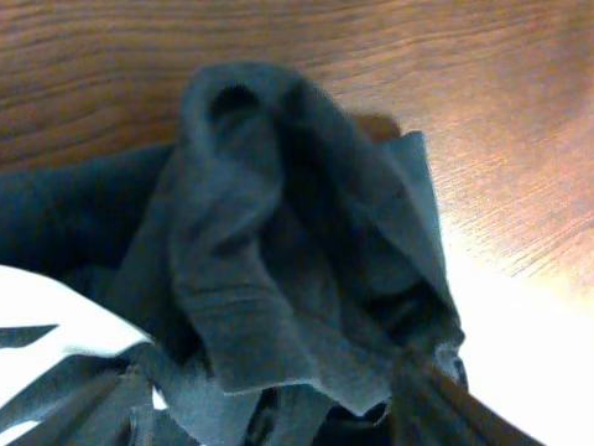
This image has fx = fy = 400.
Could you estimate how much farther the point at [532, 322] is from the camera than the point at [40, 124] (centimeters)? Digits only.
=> 21.0
